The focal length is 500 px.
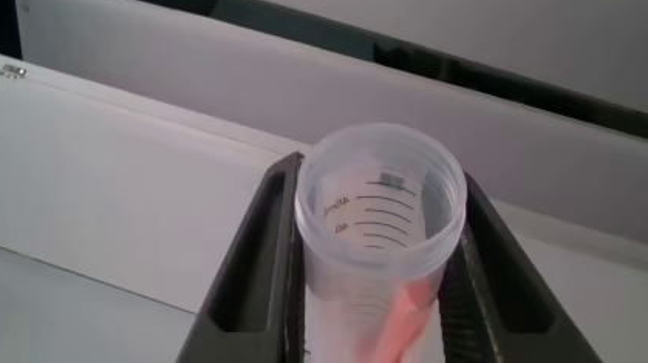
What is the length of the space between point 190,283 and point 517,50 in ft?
3.451

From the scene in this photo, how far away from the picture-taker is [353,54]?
56.65 inches

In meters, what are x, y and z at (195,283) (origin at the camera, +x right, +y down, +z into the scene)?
(-0.264, 0.210, 1.019)

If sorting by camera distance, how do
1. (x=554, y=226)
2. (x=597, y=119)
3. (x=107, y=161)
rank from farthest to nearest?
(x=597, y=119) > (x=107, y=161) > (x=554, y=226)

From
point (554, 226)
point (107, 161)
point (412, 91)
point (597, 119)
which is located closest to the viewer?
point (554, 226)

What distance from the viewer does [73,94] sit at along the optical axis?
84.4 centimetres

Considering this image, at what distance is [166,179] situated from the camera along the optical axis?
0.891 meters

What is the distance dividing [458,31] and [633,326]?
88.6cm

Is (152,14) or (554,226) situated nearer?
(554,226)

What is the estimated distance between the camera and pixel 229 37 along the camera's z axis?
102.9 centimetres

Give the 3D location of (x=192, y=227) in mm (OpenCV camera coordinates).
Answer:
(-248, 88, 939)

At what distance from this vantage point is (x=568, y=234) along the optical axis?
787mm

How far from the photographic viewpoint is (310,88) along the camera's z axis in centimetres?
103.8

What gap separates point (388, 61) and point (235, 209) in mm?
749

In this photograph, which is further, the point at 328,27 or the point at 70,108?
the point at 328,27

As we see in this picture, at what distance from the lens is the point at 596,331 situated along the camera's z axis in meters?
0.824

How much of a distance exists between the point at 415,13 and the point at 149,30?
726 mm

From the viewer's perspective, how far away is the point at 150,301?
107.3cm

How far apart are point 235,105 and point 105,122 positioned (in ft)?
1.006

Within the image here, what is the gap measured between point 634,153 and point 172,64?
3.111ft

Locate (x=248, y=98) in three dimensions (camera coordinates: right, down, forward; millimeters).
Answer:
(-163, -179, 1077)

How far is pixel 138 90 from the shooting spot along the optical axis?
44.26 inches
